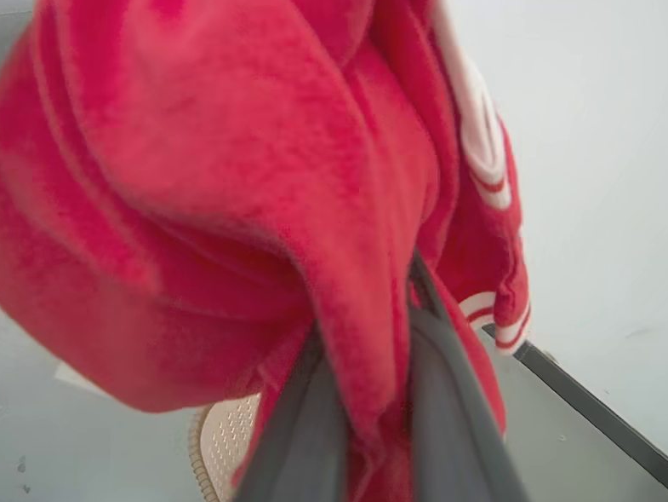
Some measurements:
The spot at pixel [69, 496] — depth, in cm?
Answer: 49.9 centimetres
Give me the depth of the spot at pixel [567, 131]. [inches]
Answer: 20.1 inches
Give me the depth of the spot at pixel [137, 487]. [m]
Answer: 0.528 metres
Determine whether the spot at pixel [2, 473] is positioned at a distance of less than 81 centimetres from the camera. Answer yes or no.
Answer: Yes
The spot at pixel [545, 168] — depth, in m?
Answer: 0.549 metres
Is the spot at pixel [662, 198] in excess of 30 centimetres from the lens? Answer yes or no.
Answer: Yes
